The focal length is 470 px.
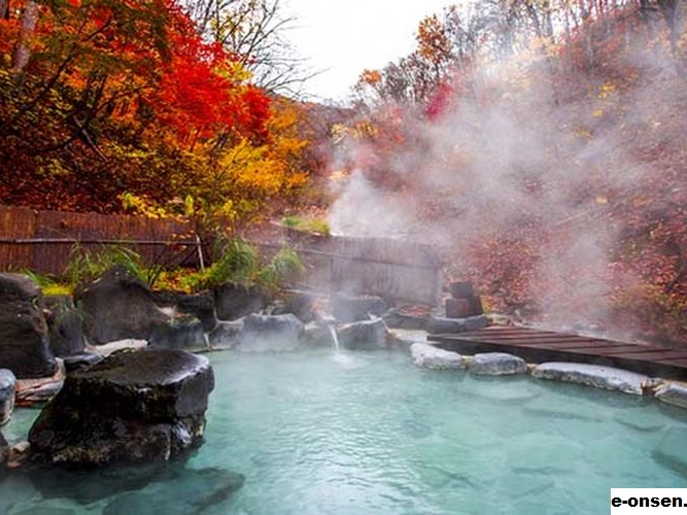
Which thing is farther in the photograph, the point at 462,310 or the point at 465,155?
the point at 465,155

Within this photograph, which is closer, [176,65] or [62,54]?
[62,54]

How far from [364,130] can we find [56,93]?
12.1 m

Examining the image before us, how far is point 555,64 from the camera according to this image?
17683 mm

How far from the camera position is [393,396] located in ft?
17.6

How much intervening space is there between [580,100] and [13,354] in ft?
56.9

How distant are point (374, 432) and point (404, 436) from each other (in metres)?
0.28

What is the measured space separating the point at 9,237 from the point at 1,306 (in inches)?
97.4

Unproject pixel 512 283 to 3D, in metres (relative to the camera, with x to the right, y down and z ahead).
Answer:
(3.67, 0.57, 10.06)

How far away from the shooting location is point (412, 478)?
358 centimetres

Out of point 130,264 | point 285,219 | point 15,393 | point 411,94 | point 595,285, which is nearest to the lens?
point 15,393

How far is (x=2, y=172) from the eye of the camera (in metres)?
8.48

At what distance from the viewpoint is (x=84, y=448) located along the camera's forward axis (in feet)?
11.3

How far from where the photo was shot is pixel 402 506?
3.20 metres

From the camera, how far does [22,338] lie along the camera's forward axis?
4.67 m

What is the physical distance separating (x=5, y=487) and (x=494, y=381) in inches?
192

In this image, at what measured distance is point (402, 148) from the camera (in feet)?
64.1

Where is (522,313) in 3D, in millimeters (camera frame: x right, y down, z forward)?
(3405, 1066, 8803)

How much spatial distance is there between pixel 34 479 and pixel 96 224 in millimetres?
5356

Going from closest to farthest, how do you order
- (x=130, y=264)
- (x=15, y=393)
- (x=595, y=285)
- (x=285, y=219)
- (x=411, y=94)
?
(x=15, y=393)
(x=130, y=264)
(x=595, y=285)
(x=285, y=219)
(x=411, y=94)

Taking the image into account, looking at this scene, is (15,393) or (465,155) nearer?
(15,393)

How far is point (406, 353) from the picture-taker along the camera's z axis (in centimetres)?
717

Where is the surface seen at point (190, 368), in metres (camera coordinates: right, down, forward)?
(-1.26, 0.91, 3.83)
